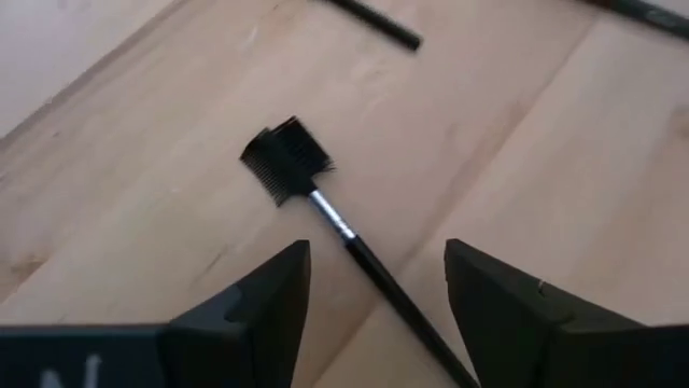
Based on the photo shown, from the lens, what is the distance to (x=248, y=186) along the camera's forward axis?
12.6cm

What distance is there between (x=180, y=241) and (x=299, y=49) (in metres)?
0.09

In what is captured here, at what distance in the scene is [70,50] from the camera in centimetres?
13.5

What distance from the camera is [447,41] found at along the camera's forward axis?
5.69 inches

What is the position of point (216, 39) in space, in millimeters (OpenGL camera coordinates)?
(-52, 63, -139)

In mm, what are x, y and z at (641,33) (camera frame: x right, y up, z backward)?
(128, 71, -151)

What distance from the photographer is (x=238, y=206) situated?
12.4cm

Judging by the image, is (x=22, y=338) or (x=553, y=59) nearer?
(x=22, y=338)

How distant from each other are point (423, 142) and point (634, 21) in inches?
4.48

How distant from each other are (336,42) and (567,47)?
0.10 metres

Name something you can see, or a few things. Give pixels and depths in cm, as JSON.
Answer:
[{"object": "comb brush", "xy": [334, 215], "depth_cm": 12.4}]

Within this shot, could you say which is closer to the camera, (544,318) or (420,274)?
(544,318)

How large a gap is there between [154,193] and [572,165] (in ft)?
0.52

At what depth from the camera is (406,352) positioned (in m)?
0.12

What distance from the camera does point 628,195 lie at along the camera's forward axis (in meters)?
0.13

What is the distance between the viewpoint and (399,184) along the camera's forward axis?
0.13 meters

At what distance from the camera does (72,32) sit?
136 mm

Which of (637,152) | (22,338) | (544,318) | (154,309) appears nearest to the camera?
(22,338)
